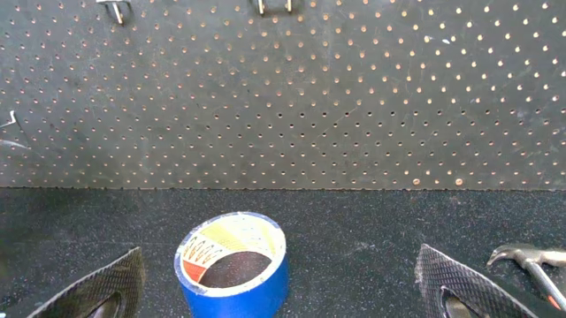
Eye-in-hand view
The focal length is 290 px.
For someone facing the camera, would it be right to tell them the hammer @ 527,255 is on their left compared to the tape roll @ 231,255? yes
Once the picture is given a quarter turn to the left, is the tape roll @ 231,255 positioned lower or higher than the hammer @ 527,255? lower
